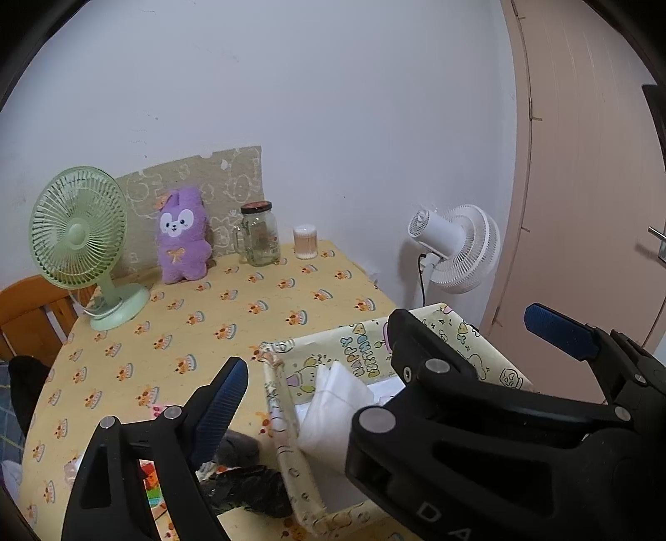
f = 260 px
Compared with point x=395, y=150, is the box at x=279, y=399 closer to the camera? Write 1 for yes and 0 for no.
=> 1
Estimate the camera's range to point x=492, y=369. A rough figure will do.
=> 0.19m.
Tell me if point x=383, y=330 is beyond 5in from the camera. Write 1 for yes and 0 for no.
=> 1
